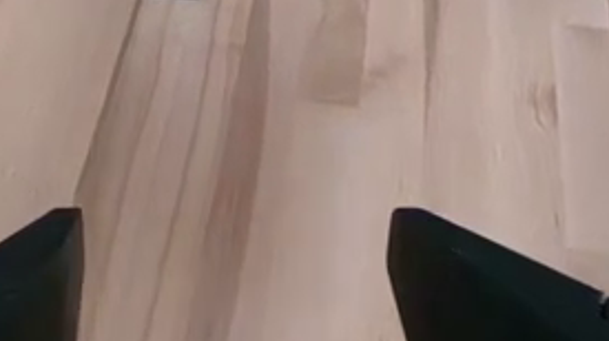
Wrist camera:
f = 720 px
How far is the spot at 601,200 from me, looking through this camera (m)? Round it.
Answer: The spot at 601,200 sits about 0.52 m away.
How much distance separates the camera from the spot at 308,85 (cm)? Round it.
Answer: 55 cm, roughly.
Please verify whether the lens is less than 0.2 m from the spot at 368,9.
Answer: no
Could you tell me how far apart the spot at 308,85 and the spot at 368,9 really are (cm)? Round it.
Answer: Just about 9 cm.
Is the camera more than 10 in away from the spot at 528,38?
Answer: yes
